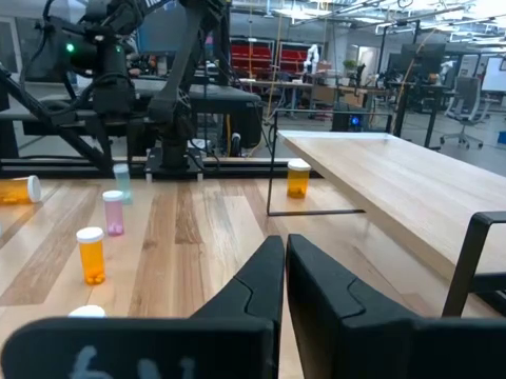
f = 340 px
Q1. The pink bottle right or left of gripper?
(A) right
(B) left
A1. B

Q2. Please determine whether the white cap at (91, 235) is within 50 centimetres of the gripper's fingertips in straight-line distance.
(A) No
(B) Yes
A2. B

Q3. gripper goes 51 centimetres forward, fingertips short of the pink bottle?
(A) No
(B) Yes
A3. A

